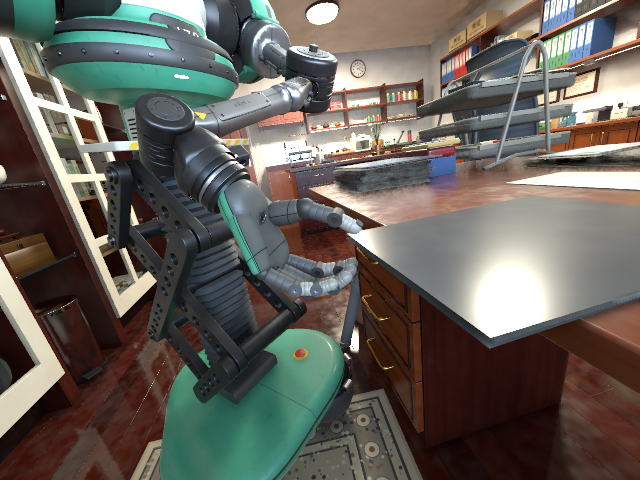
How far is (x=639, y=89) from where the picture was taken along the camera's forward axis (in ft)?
7.92

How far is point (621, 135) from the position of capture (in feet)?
7.14

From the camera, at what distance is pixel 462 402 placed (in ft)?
2.33

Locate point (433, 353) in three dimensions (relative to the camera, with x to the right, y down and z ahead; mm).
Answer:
(288, 288, 641)

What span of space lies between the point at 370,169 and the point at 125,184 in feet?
1.75

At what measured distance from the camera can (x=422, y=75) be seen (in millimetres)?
5123

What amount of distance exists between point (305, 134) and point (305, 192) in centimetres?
260.2

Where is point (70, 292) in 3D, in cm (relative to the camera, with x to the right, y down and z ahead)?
(-130.2, 27.4, 131.9)

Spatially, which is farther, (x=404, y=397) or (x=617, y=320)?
(x=404, y=397)

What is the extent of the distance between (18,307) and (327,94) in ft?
4.29

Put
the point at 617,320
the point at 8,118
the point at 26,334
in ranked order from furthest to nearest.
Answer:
1. the point at 8,118
2. the point at 26,334
3. the point at 617,320

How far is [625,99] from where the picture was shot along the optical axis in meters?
2.51

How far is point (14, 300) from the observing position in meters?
0.91

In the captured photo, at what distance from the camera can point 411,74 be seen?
16.657ft

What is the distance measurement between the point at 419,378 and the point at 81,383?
152.3 cm

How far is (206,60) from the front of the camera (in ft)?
1.50

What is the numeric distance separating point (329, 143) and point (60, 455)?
5153 mm

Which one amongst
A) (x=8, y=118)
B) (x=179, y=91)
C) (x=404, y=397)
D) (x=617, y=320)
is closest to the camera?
(x=617, y=320)

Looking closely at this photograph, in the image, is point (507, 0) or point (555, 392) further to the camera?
point (507, 0)

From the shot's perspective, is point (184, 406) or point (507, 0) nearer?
point (184, 406)

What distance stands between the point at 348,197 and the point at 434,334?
0.40m

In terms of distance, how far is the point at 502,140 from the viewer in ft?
2.29

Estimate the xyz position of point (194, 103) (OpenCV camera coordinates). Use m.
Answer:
(-0.260, -0.283, 0.523)
